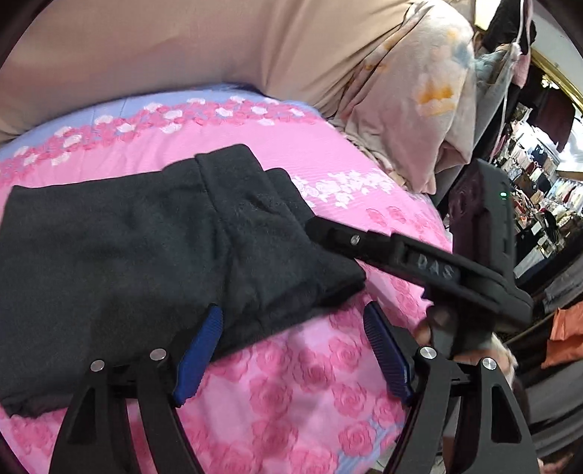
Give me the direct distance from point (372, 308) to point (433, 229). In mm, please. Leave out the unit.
358
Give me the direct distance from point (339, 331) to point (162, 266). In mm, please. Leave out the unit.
149
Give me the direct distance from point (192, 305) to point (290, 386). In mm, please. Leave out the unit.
90
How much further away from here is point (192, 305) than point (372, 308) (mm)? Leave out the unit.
27
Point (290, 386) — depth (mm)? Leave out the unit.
141
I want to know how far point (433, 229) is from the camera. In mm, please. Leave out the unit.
375
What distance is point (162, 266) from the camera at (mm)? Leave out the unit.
135
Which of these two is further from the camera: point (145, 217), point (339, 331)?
point (339, 331)
